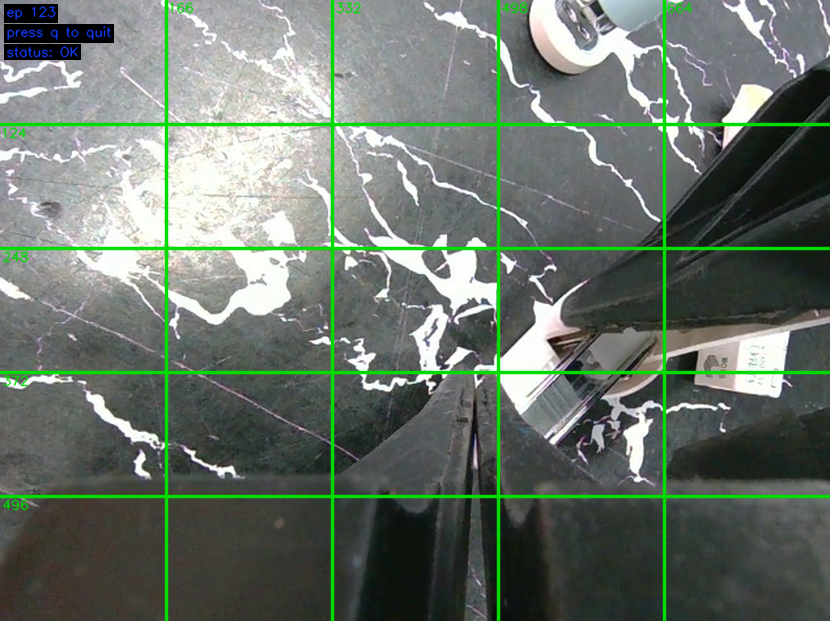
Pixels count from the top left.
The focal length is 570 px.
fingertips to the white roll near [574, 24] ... 0.108 m
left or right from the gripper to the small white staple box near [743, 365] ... Right
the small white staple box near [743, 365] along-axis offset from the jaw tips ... 0.024 m
